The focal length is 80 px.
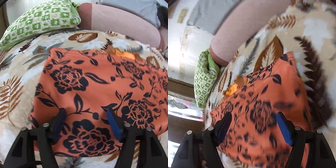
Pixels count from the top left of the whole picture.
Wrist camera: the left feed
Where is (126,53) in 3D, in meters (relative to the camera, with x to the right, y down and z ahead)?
(0.158, -0.118, 0.253)

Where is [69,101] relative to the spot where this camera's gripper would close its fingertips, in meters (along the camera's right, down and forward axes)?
(-0.027, -0.013, 0.001)

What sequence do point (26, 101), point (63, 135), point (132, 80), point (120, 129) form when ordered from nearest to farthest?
1. point (120, 129)
2. point (63, 135)
3. point (26, 101)
4. point (132, 80)

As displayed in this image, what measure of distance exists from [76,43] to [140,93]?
0.951 ft

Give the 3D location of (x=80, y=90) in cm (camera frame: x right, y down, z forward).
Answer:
(-0.6, 1.3, 14.4)

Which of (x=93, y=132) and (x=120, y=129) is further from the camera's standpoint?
(x=93, y=132)

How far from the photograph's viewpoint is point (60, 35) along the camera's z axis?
32.4 cm

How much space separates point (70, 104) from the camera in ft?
0.412

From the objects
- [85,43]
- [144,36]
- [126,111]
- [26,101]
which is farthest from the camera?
[144,36]

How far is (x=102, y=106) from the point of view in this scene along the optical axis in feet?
0.424

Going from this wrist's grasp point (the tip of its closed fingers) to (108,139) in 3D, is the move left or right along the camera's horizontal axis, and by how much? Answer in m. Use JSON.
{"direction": "right", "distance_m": 0.033}

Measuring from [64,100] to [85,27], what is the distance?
50.5 cm

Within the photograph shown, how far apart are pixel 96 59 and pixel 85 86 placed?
0.307ft

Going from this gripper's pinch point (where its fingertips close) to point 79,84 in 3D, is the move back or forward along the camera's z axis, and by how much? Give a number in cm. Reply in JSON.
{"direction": "forward", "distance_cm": 2.5}

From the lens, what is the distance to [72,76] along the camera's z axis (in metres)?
0.165

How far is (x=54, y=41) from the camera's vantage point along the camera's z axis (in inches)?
11.67

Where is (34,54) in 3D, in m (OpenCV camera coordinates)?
(-0.188, -0.115, 0.246)

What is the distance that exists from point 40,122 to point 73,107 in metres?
0.058

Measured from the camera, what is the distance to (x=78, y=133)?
99 mm

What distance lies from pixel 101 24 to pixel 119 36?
0.142m

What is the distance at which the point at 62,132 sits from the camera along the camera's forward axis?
9.8 cm

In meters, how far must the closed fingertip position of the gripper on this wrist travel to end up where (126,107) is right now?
0.077

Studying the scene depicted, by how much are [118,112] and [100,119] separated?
0.038m

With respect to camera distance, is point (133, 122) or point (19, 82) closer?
point (133, 122)

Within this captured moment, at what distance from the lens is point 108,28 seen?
1.372ft

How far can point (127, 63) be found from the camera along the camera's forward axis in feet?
0.689

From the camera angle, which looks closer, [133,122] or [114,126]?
[114,126]
